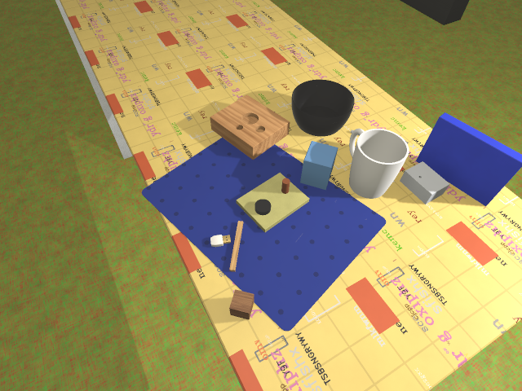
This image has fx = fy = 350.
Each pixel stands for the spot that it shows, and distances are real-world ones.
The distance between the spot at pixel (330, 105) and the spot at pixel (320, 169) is 230 mm.
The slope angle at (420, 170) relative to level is 0 deg.
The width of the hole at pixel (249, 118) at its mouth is 34 mm.
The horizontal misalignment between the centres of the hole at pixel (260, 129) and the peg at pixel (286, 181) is 136 mm.
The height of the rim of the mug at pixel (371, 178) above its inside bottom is 92 mm.
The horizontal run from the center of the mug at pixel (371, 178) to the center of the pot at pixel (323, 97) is 183 mm.
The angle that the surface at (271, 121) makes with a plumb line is 90 deg.
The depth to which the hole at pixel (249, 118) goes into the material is 9 mm.
